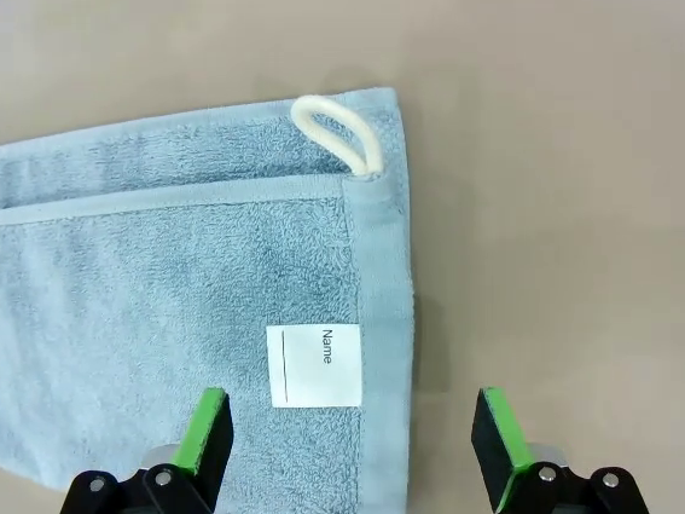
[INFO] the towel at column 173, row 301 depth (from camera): 16.6 centimetres
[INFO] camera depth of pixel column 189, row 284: 16.4 centimetres
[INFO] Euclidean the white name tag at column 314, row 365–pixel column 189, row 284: 5.8 centimetres
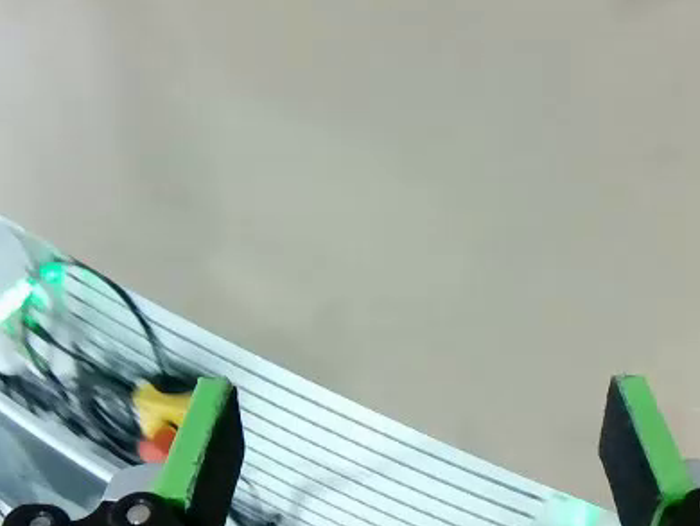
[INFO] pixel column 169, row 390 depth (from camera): 70.4 centimetres
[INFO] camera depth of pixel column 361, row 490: 69.4 centimetres
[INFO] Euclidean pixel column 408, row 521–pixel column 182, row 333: 32.5 centimetres
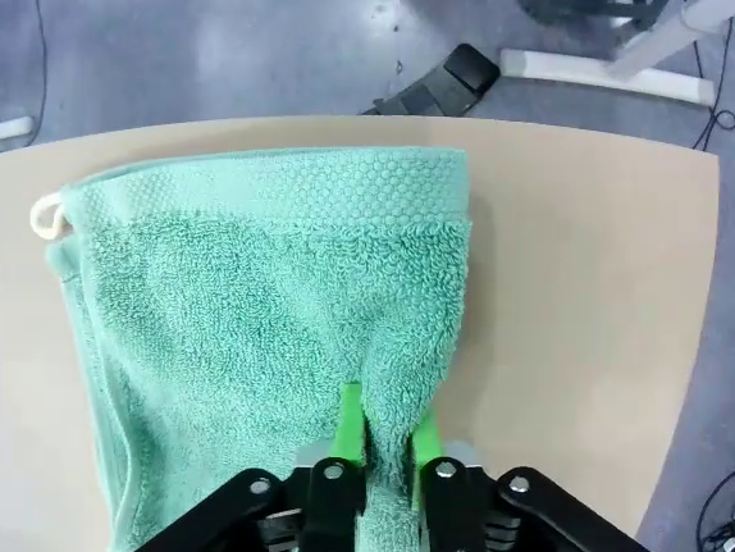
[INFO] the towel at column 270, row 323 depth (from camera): 15.1 centimetres
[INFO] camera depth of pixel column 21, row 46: 119.9 centimetres
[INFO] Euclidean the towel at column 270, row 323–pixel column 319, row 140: 6.9 centimetres
